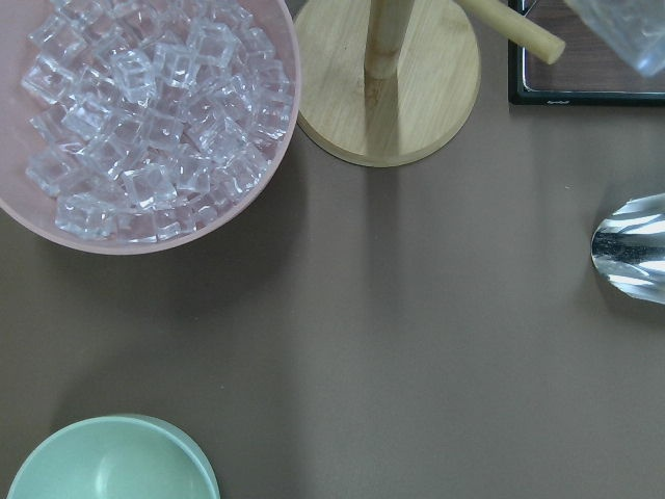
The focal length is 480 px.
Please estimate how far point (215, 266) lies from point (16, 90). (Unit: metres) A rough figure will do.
Around 0.17 metres.
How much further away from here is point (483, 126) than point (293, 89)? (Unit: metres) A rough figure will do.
Around 0.09 metres.
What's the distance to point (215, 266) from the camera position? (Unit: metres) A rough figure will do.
Around 0.36 metres.
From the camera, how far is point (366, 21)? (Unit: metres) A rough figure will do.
Around 0.36 metres.
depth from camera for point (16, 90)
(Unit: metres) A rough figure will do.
Around 0.31 metres.
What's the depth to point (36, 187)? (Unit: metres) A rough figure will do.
Around 0.30 metres.
